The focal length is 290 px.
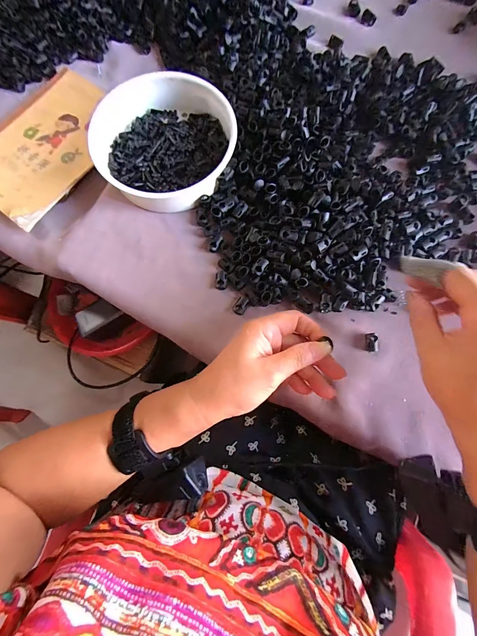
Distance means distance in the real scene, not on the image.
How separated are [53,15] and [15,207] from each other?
295 millimetres

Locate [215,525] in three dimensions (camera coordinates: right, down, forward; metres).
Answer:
(-0.021, 0.188, 0.259)

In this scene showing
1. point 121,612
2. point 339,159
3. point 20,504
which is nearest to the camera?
point 121,612

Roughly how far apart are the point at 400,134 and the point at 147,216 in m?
0.324

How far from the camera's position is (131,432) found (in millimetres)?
242

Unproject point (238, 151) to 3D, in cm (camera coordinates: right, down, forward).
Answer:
(0.0, -19.0, 32.7)

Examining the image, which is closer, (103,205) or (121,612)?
(121,612)

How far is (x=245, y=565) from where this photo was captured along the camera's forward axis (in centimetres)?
19.8

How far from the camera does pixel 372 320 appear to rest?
31.6 centimetres

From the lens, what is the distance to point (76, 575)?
0.153 meters

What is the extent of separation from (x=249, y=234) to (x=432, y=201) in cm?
22.3

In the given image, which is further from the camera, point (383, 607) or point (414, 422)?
point (383, 607)

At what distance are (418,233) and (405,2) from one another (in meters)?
0.364

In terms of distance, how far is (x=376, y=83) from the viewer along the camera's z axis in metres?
0.352

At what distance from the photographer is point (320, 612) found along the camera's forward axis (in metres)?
0.191

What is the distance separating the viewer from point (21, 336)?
0.837m

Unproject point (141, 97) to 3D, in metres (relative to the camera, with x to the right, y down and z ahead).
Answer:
(-0.119, -0.271, 0.352)

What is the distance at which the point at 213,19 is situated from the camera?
0.385 m

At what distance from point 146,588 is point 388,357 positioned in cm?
28.5

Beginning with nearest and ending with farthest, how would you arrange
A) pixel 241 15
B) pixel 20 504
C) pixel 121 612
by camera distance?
pixel 121 612
pixel 20 504
pixel 241 15

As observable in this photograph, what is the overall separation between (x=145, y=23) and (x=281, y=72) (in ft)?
0.771

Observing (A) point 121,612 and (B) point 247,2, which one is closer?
(A) point 121,612

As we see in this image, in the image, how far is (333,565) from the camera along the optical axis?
0.269 metres
